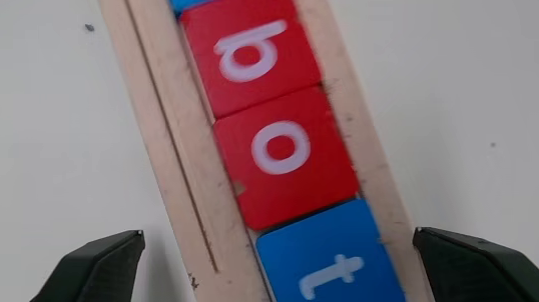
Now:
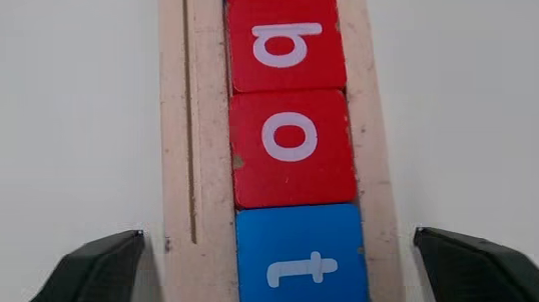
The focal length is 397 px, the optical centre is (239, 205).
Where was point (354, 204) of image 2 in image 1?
moved
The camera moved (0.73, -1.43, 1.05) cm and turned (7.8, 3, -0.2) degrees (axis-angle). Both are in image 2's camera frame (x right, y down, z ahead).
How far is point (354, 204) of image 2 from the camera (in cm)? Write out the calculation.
In image 1: it moved, so can't triangulate
Depth: about 9.7 cm
